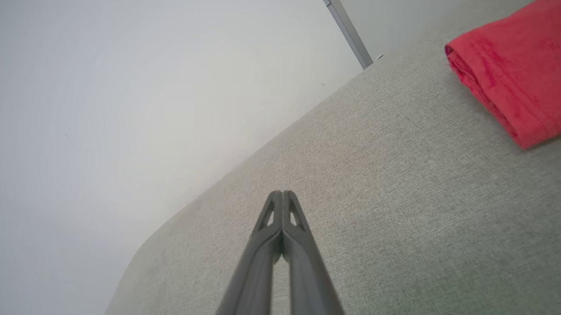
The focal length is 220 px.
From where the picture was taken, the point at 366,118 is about 283 mm away.
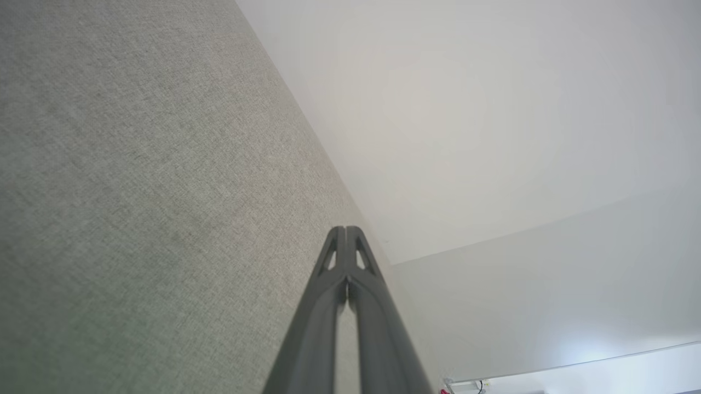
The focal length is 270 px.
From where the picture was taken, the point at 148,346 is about 125 mm away.
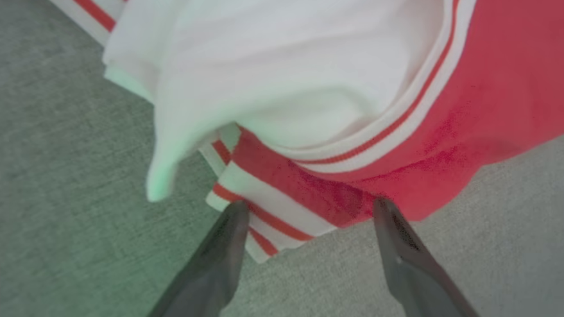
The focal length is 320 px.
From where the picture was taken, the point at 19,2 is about 99 mm away.
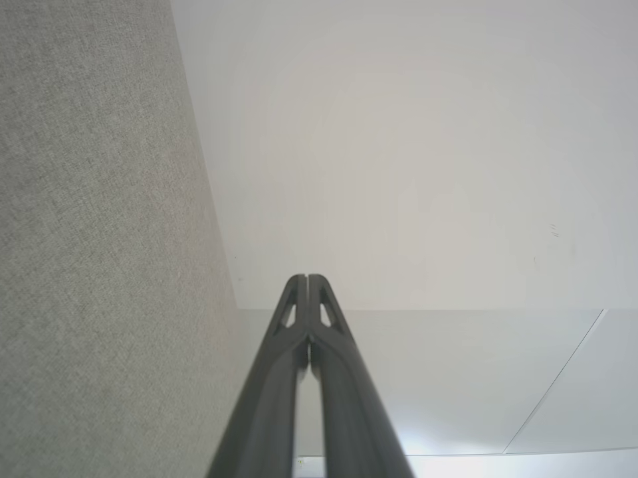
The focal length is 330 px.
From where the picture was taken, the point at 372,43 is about 416 mm away.
